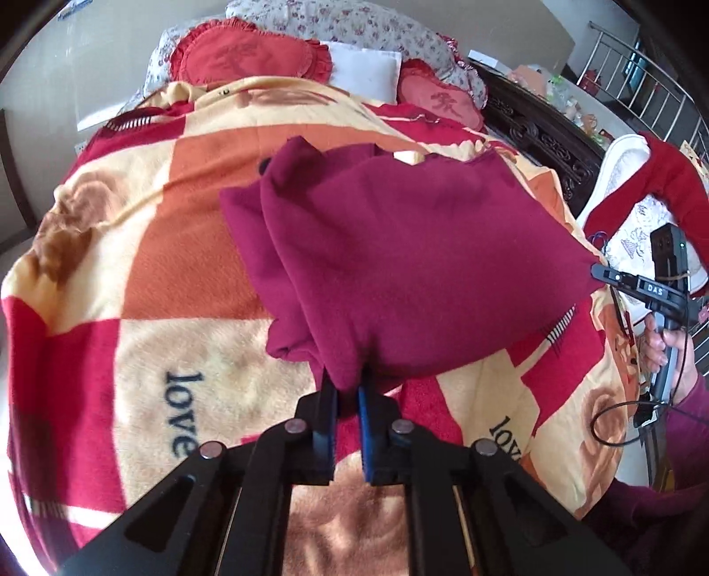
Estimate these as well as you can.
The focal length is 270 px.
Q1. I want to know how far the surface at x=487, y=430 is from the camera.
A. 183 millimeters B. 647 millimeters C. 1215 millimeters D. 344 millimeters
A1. A. 183 millimeters

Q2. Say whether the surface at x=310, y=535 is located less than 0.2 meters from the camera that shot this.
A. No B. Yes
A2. B. Yes

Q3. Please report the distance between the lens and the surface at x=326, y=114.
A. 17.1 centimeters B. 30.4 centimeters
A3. B. 30.4 centimeters

